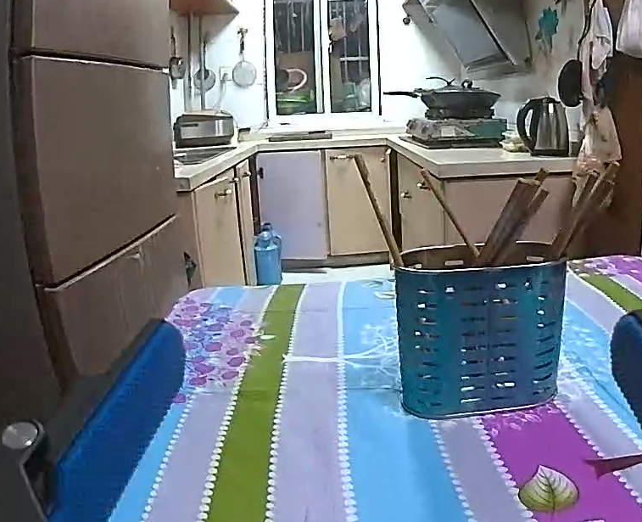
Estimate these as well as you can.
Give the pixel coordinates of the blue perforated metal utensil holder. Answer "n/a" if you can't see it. x=479, y=334
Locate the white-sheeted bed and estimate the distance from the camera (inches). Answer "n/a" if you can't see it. n/a
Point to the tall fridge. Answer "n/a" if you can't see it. x=83, y=25
